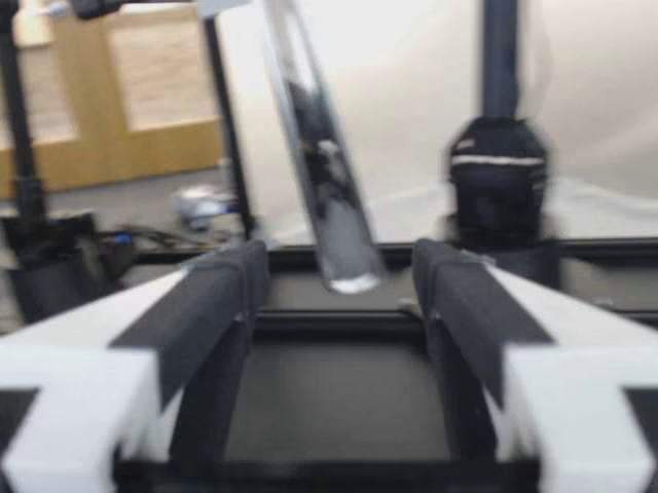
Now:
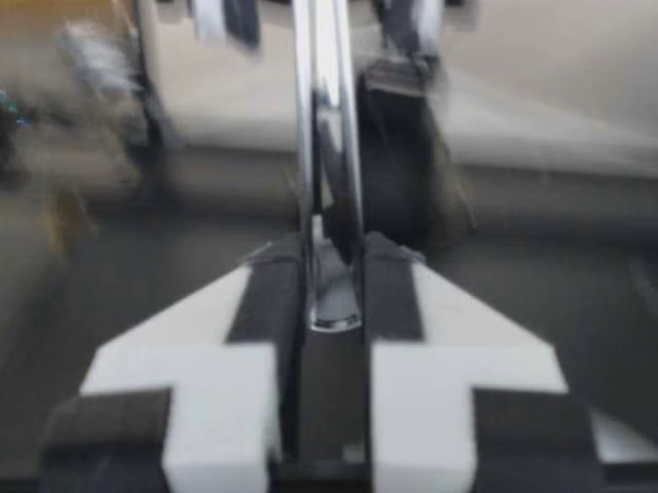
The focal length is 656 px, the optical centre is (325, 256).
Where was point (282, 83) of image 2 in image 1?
[395, 222]
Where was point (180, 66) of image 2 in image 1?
[293, 213]
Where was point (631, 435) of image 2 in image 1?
out of view
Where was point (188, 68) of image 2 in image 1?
[301, 215]
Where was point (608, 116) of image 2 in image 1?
out of view
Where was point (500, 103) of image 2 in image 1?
[633, 221]
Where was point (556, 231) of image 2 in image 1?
out of view
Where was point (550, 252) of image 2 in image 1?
out of view
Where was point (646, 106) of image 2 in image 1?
out of view
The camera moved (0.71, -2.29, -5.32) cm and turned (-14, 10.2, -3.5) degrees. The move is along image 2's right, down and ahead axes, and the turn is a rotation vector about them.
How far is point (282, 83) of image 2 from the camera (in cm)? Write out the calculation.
Match in image 1: (395, 222)
Lens distortion: small
Without the rotation = (395, 222) rotated by (14, -10.2, 3.5) degrees = (285, 57)
Disparity in y = 57 - 83 = -26 px
Pixels from centre = 57 - 256 = -199 px
Depth = (focal length * move down - pixels from centre * move ahead) / disparity = (656 * (-2.29) - (-199) * (-5.32)) / (-26) = (-1502.24 - 1058.68) / (-26) = -2560.92 / (-26) = 98.5 cm
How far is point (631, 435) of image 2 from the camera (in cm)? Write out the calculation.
Match in image 1: out of view, so can't triangulate
Depth ≈ 47.3 cm
